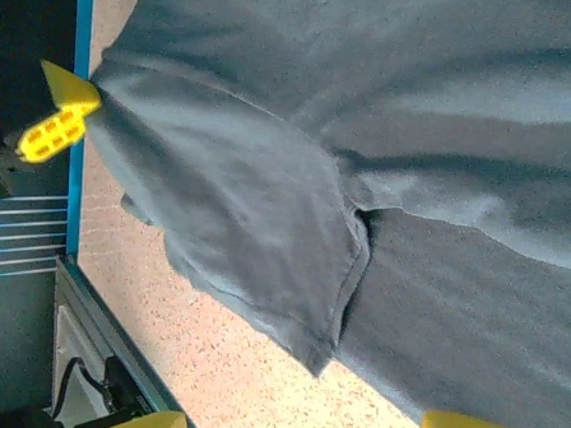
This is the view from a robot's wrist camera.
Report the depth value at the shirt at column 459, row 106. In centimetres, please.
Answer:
Roughly 21 centimetres.
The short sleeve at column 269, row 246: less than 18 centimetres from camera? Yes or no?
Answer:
No.
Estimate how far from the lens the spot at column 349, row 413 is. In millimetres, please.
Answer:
Roughly 277 millimetres.
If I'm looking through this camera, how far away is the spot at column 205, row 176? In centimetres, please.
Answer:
Roughly 35 centimetres.
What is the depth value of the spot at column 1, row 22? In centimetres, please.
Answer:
Roughly 56 centimetres.
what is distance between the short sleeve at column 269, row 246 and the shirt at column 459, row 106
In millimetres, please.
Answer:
Roughly 147 millimetres.
